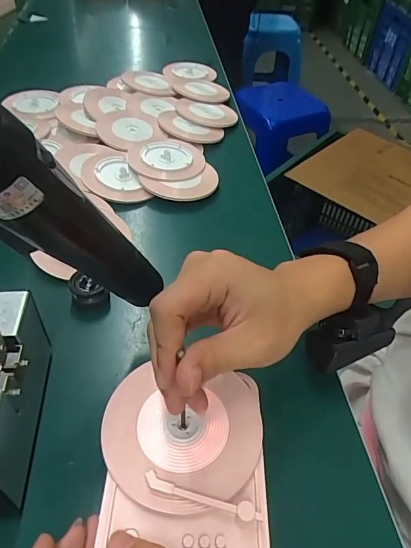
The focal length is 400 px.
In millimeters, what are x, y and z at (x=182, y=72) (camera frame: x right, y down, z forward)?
(-43, -376, 753)

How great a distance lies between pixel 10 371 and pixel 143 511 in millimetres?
118

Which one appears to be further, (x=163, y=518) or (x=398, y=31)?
(x=398, y=31)

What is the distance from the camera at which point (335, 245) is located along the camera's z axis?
31.0cm

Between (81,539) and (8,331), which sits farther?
(8,331)

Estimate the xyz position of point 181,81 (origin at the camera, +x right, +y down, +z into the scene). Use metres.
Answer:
(-0.043, -0.339, 0.709)

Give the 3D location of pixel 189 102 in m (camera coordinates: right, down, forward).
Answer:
(-0.025, -0.274, 0.645)

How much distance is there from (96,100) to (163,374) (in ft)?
1.706

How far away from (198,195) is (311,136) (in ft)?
3.028

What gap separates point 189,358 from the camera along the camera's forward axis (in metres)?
0.215

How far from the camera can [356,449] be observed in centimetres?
30.7

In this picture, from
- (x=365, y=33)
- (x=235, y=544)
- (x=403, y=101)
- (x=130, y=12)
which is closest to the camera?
(x=235, y=544)

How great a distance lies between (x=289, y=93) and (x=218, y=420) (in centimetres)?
131.5

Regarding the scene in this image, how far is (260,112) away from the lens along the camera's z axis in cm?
126.9

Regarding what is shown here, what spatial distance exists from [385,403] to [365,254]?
0.160m

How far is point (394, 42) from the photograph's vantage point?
2260mm

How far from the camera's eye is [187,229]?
0.475 meters

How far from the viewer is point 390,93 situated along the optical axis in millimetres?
2253

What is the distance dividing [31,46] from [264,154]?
2.529 feet

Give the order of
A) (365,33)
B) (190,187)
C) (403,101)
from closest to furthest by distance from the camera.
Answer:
1. (190,187)
2. (403,101)
3. (365,33)

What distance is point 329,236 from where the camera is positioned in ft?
4.715

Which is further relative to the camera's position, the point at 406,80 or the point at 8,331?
the point at 406,80

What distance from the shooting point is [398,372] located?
395 mm
